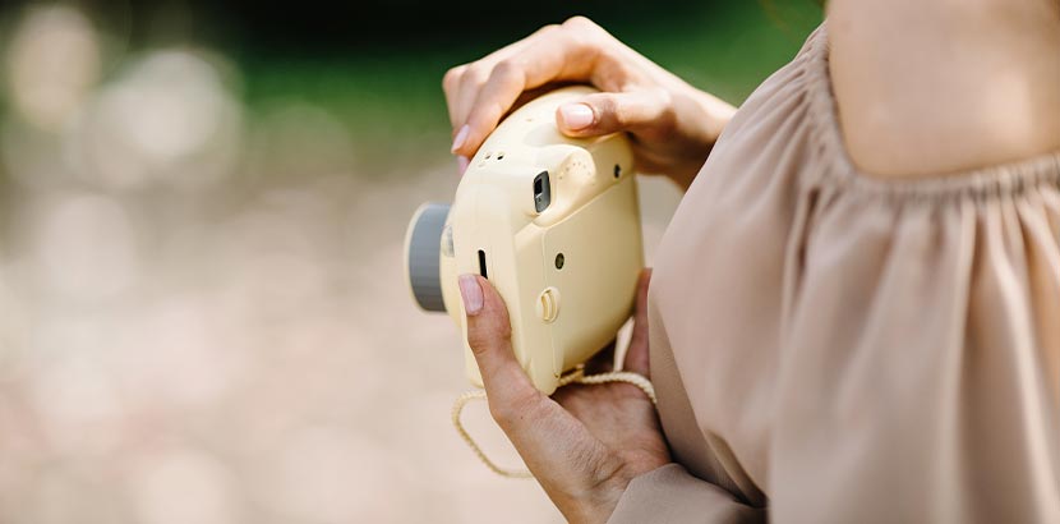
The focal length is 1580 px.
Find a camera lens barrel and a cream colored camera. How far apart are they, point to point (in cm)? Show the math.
Camera lens barrel: at (427, 254), depth ≈ 64.7 cm
Cream colored camera: at (538, 238), depth ≈ 60.5 cm
Difference across the image ≈ 4.6 cm
Depth difference = 64.7 − 60.5 = 4.2 cm
Distance = √(difference across the image² + depth difference²) = √(4.6² + 4.2²) = 6.2 cm
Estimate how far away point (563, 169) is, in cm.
61.5
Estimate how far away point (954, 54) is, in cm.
44.4
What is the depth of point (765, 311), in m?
0.485
